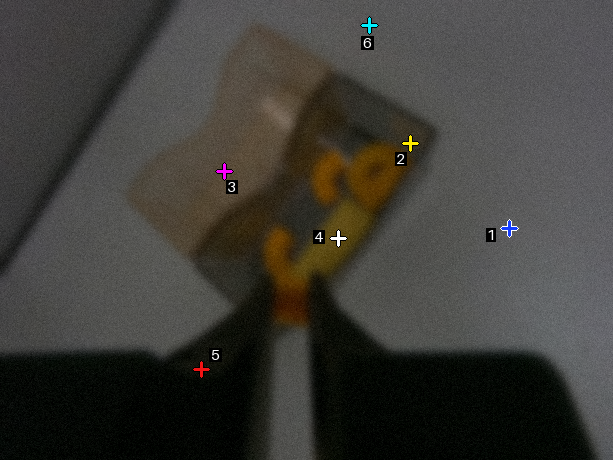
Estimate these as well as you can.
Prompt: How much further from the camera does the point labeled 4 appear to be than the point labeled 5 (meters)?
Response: 0.216 metres.

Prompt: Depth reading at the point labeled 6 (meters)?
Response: 0.320 metres.

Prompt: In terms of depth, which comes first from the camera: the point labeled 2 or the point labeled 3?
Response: The point labeled 2.

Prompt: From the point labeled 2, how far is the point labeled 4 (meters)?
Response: 0.083 metres.

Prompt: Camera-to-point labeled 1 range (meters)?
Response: 0.257 metres.

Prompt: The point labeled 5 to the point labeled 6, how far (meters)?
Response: 0.330 metres.

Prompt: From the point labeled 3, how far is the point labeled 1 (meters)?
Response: 0.230 metres.

